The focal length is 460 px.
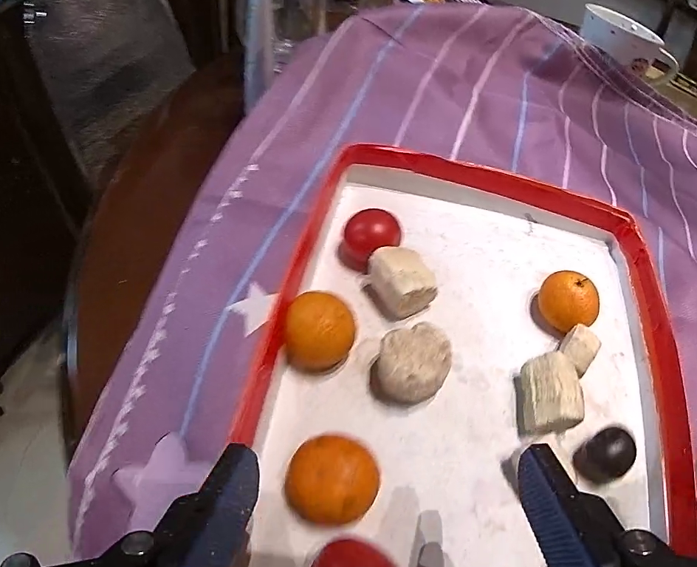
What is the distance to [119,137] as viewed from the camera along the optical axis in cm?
55.8

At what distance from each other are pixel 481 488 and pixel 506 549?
30 millimetres

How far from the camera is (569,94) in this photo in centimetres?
42.0

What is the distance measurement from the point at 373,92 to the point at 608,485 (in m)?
0.310

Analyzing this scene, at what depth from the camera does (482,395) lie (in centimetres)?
20.8

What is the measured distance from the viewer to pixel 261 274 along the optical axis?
0.247m

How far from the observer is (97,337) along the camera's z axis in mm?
253

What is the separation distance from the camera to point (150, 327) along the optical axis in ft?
0.789

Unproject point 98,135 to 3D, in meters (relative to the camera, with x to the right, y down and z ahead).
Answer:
(-0.338, -0.205, 0.525)

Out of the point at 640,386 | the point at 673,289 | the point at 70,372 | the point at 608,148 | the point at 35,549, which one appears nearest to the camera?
the point at 640,386

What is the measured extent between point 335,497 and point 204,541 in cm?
8.3

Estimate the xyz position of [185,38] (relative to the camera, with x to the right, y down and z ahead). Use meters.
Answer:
(-0.286, -0.426, 0.667)

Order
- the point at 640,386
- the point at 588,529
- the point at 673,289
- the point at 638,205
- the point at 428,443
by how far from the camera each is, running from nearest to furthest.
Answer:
the point at 588,529, the point at 428,443, the point at 640,386, the point at 673,289, the point at 638,205

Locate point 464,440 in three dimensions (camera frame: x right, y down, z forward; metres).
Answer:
(0.052, 0.071, 0.192)

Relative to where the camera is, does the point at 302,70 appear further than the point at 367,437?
Yes

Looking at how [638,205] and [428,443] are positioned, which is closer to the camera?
[428,443]

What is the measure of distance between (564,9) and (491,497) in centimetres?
163.1

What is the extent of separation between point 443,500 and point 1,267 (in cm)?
116.8

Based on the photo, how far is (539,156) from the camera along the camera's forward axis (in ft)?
1.040

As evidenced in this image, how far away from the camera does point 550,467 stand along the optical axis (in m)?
0.094

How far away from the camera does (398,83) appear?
33.4 centimetres

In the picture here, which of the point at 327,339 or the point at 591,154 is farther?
the point at 591,154

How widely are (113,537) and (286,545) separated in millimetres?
95
